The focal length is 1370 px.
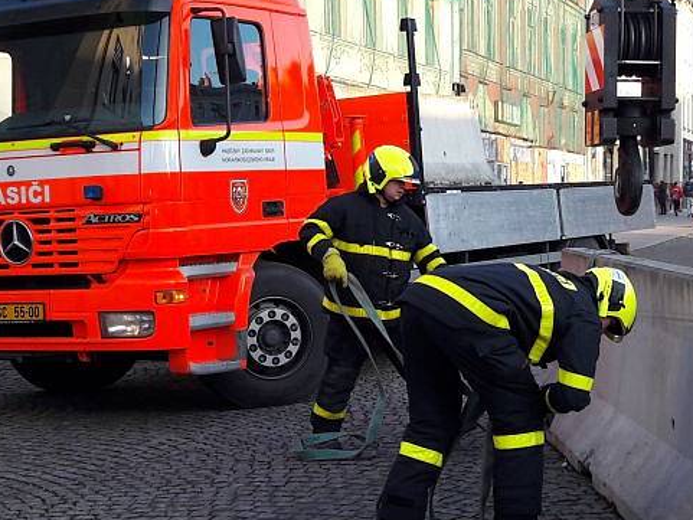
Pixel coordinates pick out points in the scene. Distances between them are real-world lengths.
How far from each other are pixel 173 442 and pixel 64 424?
123cm

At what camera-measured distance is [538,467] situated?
5.25m

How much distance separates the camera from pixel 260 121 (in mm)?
9126

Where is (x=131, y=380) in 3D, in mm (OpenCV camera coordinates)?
(-1759, 991, 11387)

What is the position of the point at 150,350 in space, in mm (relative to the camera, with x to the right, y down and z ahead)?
(-1195, 553, 8463)

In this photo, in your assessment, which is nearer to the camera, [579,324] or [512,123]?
[579,324]

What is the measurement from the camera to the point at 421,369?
212 inches

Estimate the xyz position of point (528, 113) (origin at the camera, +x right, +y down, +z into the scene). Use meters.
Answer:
(5.88, -4.76, 43.86)

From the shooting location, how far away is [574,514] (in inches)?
241

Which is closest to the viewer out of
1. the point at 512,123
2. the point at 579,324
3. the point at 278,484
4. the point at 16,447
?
the point at 579,324

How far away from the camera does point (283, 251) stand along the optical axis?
9640mm

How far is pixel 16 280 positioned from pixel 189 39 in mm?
1854

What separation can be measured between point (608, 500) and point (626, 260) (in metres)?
1.48

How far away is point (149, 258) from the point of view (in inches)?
328

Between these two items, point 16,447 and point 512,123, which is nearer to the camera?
point 16,447

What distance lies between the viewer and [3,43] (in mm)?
8822

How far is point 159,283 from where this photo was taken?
8293 millimetres

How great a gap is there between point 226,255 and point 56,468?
74.2 inches

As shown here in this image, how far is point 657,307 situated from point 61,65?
167 inches

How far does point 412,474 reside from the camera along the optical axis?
210 inches

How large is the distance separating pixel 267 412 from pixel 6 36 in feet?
9.75

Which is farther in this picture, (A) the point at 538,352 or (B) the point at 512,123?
(B) the point at 512,123

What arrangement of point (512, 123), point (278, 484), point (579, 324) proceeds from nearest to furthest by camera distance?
1. point (579, 324)
2. point (278, 484)
3. point (512, 123)
